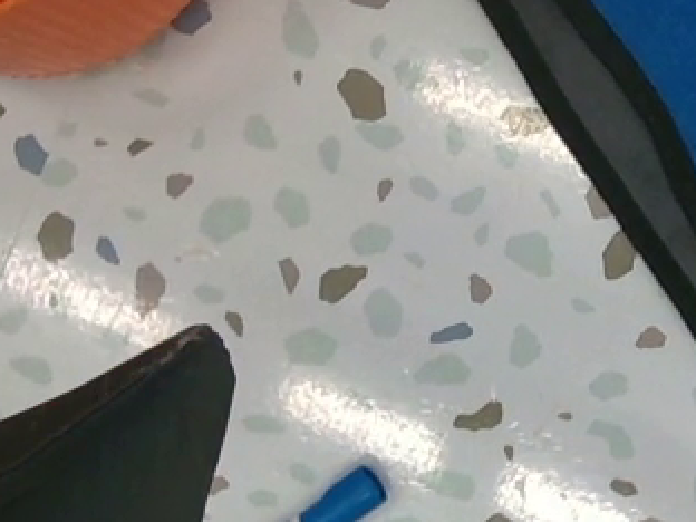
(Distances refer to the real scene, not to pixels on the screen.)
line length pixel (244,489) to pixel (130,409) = 248 mm.
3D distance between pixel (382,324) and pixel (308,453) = 58 mm.
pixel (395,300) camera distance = 334 mm.
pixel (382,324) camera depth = 336 mm.
